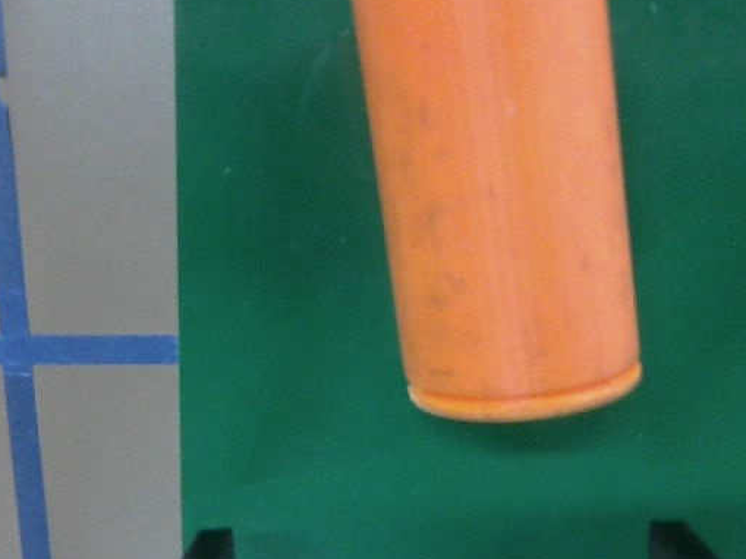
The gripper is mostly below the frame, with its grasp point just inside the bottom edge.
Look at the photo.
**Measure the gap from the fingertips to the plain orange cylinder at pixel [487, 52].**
From the end effector fingertips to the plain orange cylinder it is 10.8 centimeters.

